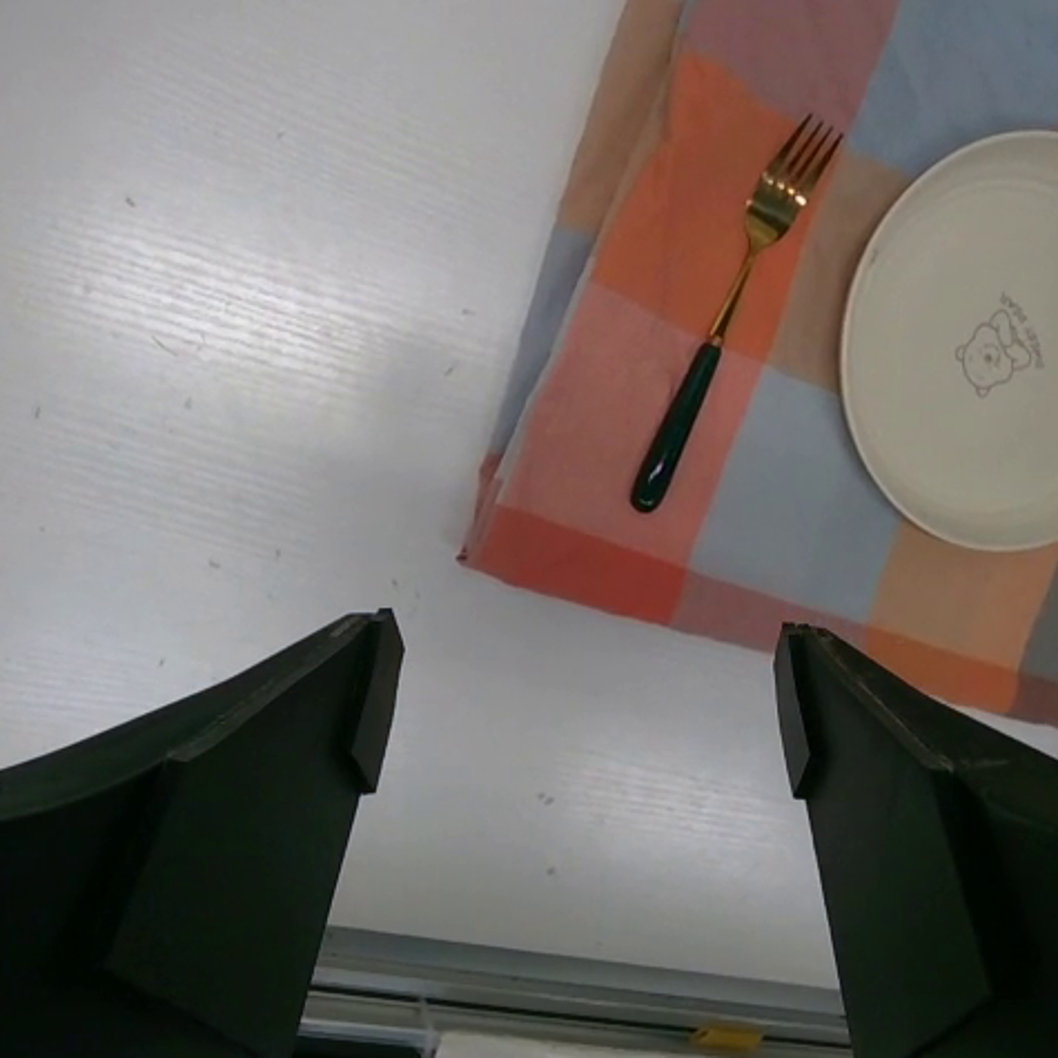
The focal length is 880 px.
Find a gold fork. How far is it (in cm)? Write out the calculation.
Location: (782, 190)
Opposite edges: (631, 499), (818, 122)
Span in the image = √((818 - 631)² + (499 - 122)²) = 421 px
Actual span ≈ 18.8 cm
Distance = focal length × actual span / span in the image = 880 × 18.8 / 421 = 39.3 cm
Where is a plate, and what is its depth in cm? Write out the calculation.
Location: (1021, 339)
Opposite edges: (1017, 134), (1017, 549)
Span in the image = 549 - 134 = 415 px
Actual span ≈ 19.8 cm
Distance = focal length × actual span / span in the image = 880 × 19.8 / 415 = 42.0 cm
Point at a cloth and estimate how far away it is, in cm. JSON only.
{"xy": [774, 529], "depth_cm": 42.9}
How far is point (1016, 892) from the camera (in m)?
0.07
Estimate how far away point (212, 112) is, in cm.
34.4
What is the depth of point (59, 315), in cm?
34.5
